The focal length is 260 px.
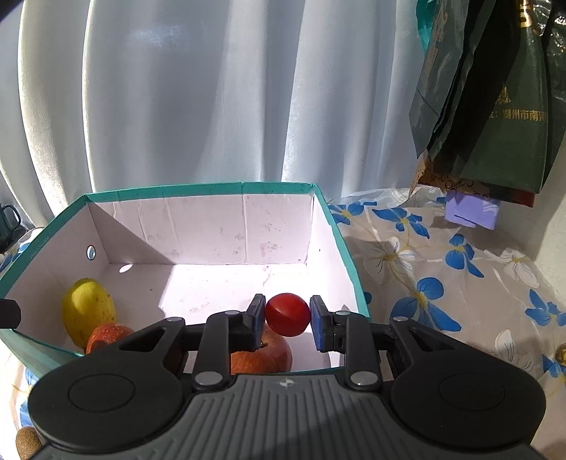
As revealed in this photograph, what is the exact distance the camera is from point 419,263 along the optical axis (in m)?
0.324

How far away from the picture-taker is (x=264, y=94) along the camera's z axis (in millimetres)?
363

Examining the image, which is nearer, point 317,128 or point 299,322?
point 299,322

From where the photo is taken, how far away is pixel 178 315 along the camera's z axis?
0.251m

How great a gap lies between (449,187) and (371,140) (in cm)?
17.6

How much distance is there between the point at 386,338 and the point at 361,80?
0.404 m

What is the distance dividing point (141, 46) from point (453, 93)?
1.330ft

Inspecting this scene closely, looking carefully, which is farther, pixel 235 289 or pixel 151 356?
pixel 235 289

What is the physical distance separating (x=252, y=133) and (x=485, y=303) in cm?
42.1

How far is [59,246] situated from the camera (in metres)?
0.208

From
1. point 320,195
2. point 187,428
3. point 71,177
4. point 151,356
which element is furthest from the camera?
point 71,177

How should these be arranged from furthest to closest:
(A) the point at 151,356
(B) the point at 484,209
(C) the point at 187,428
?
(B) the point at 484,209 > (A) the point at 151,356 > (C) the point at 187,428

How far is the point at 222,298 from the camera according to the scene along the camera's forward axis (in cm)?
27.6

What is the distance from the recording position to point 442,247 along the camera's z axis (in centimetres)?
36.1

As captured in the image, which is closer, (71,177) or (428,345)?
(428,345)

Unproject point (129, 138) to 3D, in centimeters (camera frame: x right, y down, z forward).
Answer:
(-24.6, -15.6, 34.2)

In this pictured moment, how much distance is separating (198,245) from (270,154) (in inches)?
8.25

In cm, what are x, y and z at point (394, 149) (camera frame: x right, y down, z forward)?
(20.1, -16.5, 44.4)

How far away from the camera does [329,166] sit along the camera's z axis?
0.448 m

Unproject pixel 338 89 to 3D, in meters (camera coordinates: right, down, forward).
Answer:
(0.083, -0.234, 0.364)

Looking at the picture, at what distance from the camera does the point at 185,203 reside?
0.273 m

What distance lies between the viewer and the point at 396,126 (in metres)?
0.414

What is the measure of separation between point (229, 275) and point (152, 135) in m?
0.256
